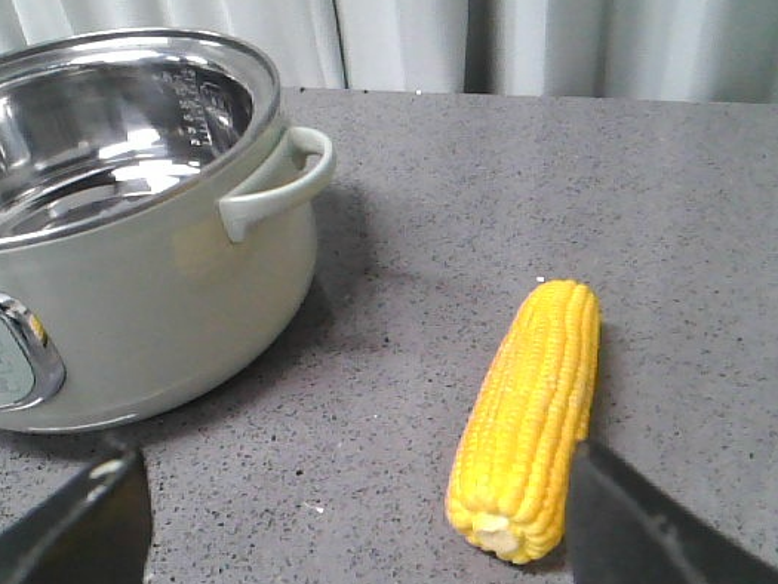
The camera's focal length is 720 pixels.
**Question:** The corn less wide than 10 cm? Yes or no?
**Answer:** Yes

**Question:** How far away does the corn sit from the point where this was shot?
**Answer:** The depth is 28.5 cm.

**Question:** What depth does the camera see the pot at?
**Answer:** It's about 30.5 cm away.

